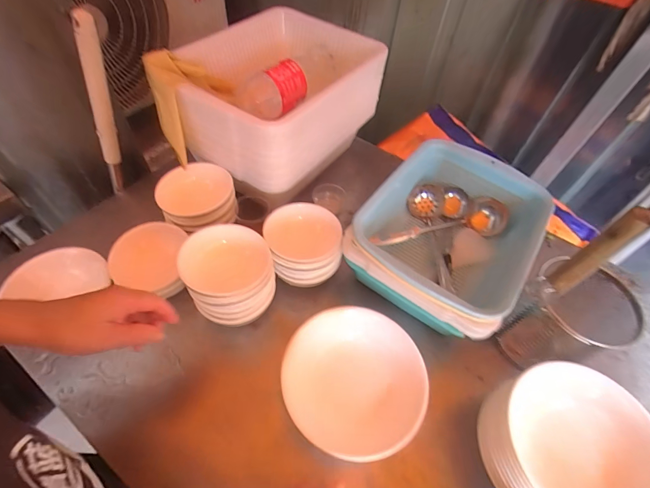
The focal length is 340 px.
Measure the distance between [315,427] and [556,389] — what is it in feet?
0.979

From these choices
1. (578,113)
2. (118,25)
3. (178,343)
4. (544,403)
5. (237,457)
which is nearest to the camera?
(544,403)

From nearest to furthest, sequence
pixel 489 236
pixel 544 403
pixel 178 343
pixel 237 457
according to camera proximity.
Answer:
pixel 544 403
pixel 237 457
pixel 178 343
pixel 489 236

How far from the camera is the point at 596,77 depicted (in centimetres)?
96.9

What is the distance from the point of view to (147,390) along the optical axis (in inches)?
19.25

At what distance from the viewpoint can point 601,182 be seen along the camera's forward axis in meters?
1.171

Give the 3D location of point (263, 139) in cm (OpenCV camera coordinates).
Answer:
(-9.1, -15.4, 50.0)

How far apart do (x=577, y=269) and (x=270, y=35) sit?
70.9cm

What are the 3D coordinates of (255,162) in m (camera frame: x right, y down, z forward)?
(-0.113, -0.132, 0.550)

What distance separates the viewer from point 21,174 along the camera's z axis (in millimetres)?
678

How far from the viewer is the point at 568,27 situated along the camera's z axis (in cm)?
98.2

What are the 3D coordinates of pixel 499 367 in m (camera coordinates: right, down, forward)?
(0.277, 0.196, 0.535)

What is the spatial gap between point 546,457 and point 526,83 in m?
1.208

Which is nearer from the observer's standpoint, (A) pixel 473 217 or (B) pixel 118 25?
(A) pixel 473 217

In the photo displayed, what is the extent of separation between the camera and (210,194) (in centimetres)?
57.0

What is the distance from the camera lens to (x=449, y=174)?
65.5cm

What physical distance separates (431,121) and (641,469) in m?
0.979

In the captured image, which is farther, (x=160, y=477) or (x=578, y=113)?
(x=578, y=113)

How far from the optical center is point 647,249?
122.4 centimetres

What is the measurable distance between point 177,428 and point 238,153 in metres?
0.422

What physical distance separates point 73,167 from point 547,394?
0.872 m

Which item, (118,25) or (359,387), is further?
(118,25)

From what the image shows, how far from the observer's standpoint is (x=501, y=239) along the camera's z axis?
0.627 m
